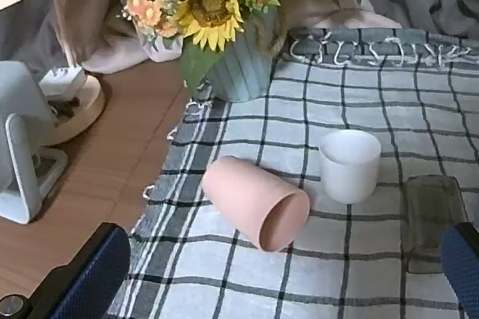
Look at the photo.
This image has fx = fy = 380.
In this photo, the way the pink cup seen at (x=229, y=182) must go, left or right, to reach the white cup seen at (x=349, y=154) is right.
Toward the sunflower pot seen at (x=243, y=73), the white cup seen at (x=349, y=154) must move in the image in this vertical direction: up.
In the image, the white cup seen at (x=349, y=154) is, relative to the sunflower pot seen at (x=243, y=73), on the right.
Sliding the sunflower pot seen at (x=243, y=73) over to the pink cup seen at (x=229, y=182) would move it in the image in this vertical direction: down.
